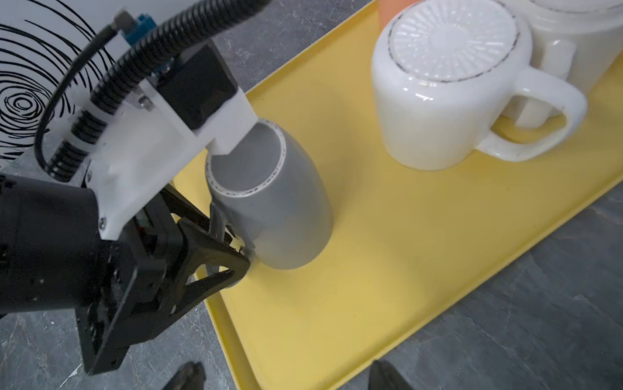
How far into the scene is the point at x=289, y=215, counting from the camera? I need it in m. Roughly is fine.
0.20 m
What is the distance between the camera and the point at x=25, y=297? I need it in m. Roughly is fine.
0.11 m
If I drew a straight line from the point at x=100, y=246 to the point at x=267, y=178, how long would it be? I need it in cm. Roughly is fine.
9 cm
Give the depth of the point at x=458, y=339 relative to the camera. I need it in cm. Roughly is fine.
20 cm
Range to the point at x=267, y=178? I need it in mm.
174 mm
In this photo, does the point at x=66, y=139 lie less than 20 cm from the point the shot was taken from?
Yes
